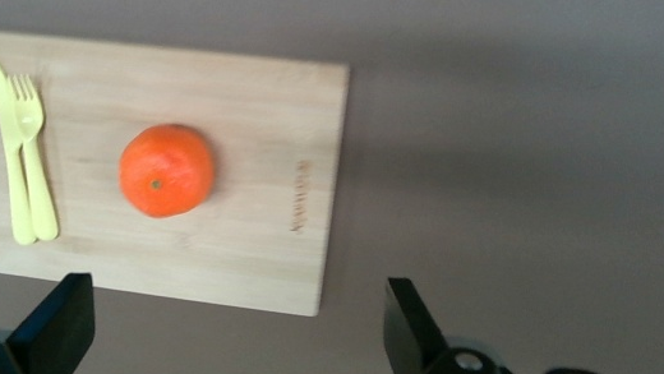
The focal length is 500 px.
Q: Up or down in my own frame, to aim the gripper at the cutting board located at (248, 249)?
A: down
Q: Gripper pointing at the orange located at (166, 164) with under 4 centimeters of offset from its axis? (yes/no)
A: No
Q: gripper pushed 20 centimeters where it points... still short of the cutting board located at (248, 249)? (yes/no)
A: Yes
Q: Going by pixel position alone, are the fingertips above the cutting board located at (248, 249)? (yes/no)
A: No
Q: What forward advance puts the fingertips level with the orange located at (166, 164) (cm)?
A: 21.7
